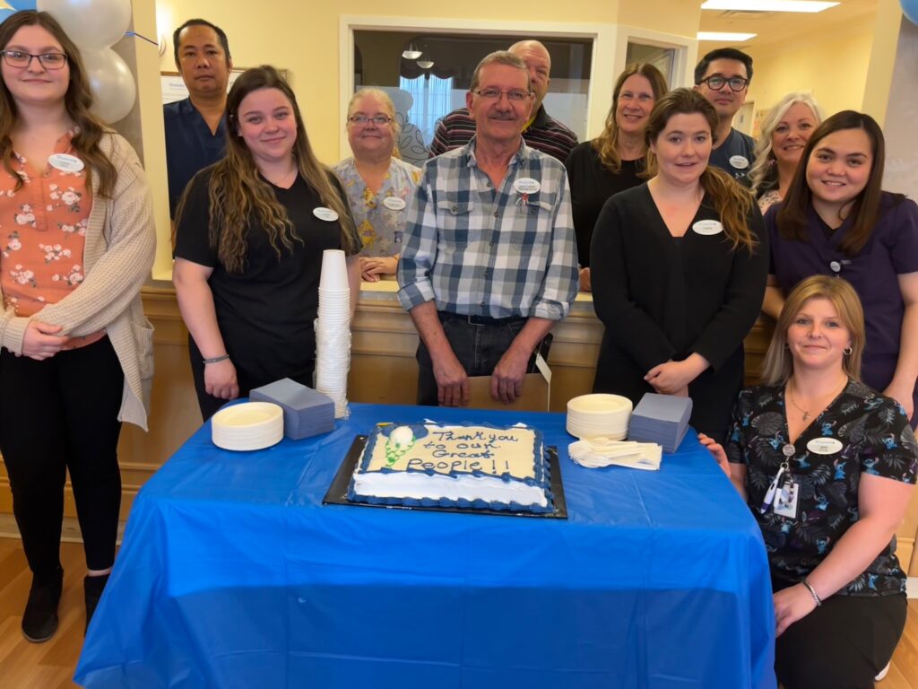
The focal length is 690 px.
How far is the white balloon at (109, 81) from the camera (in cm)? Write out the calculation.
Opposite edges: (104, 48), (118, 122)
Real size ≈ 21.6 cm
Size in pixels = √((118 - 104)² + (122 - 48)²) = 75 px
Depth = focal length × real size / size in pixels = 690 × 21.6 / 75 = 198.7 cm
